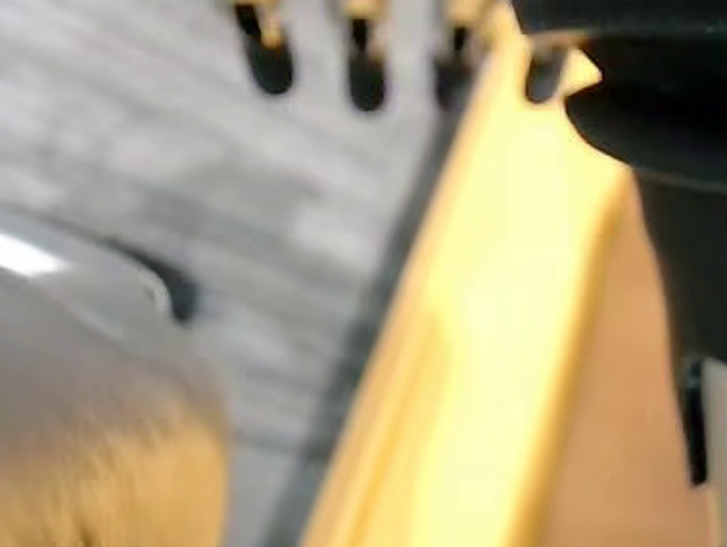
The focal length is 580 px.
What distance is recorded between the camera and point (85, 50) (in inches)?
20.21

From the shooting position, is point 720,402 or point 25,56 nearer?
point 720,402

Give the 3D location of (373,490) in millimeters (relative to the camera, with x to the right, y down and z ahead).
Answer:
(8, 156, 437)

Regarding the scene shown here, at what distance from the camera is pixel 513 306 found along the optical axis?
0.485m

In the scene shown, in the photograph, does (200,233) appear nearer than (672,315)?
No

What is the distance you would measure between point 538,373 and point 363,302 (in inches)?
8.69

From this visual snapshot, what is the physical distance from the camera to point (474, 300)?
0.472m

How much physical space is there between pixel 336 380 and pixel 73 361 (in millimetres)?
500

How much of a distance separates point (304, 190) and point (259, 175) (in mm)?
50

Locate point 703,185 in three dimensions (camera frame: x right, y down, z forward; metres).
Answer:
(0.041, -0.011, 0.068)

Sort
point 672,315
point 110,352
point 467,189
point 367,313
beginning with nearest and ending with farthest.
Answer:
point 672,315 → point 110,352 → point 467,189 → point 367,313

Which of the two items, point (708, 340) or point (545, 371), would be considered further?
point (545, 371)

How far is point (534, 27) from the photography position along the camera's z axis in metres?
0.079

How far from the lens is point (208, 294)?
0.573m

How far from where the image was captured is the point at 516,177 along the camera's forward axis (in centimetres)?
48.8

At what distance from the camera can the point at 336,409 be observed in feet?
2.096

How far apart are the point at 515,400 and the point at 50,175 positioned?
438mm

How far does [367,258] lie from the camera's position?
25.44 inches

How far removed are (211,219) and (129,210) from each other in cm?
7.4

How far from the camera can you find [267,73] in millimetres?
170

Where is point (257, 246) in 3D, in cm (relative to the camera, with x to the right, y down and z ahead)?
(-10.6, -2.8, 59.2)

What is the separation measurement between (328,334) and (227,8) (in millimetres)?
504

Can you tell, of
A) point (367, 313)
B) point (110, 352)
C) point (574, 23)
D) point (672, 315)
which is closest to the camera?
point (574, 23)
